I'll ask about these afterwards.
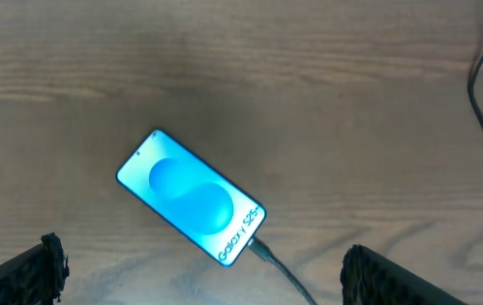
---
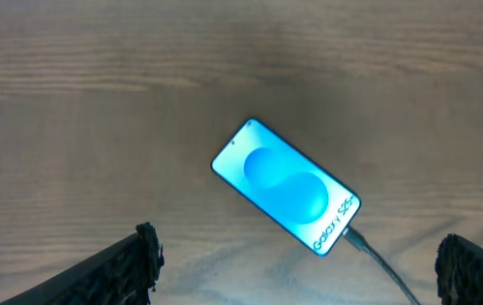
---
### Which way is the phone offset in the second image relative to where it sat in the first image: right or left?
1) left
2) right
2

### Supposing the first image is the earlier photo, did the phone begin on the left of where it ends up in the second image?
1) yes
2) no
1

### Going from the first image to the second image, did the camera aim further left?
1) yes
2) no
1

